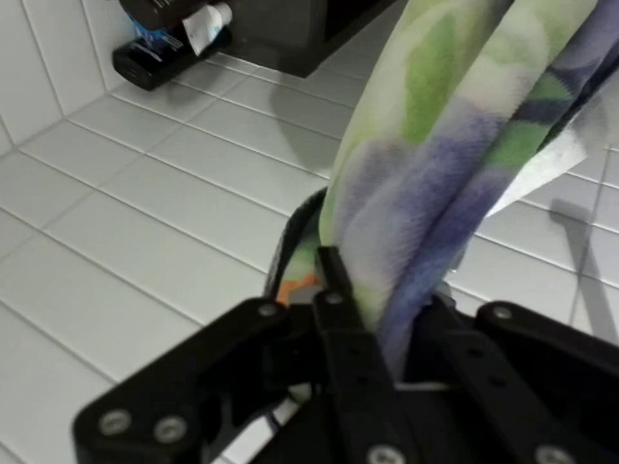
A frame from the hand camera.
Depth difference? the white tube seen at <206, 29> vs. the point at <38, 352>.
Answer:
26.4 centimeters
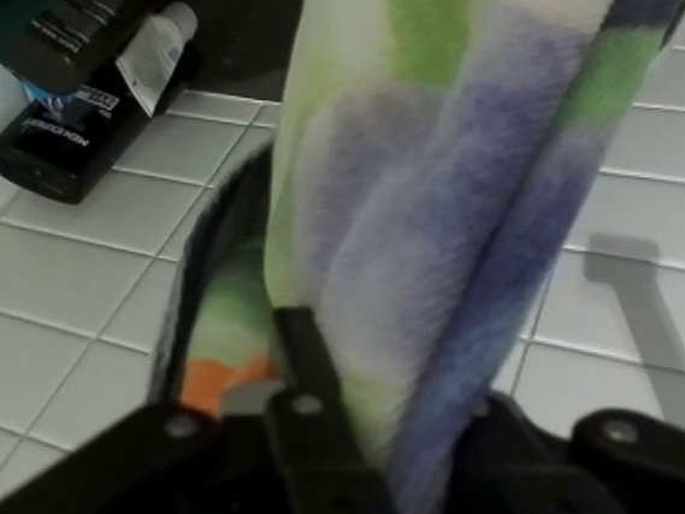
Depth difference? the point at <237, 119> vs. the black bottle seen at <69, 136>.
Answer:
9.3 centimeters
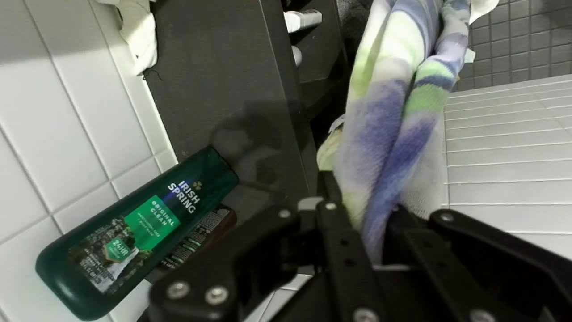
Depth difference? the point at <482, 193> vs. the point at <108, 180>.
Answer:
20.4 centimeters
